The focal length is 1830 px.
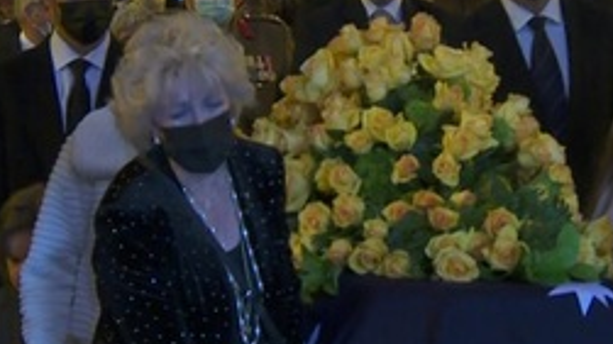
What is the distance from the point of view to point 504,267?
11.5 ft

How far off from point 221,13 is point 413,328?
3832 mm

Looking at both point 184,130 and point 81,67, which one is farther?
point 81,67

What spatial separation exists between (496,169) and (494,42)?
81.0 inches

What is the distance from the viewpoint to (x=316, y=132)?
3.82 metres

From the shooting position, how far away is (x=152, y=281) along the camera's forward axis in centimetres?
352

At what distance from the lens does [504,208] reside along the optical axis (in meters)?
3.58

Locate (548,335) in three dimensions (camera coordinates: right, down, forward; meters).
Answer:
(0.45, 0.31, 3.41)

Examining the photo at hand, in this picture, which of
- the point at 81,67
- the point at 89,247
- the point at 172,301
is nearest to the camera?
the point at 172,301

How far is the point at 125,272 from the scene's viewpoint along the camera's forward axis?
11.6 ft

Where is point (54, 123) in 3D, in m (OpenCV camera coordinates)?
(-0.72, -0.14, 5.30)

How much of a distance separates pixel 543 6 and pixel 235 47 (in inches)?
89.4

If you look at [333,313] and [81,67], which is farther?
[81,67]

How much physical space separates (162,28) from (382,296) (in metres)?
0.68

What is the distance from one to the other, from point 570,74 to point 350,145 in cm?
219

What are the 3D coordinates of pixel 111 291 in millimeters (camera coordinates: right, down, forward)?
(-378, 232, 3570)

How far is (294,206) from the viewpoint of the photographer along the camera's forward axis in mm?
3875

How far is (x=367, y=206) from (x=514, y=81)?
2.12 m

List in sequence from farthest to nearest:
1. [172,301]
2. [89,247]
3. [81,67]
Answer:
1. [81,67]
2. [89,247]
3. [172,301]

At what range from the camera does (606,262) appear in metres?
3.63

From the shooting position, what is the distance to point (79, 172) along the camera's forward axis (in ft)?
13.9

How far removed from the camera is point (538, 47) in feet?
18.8
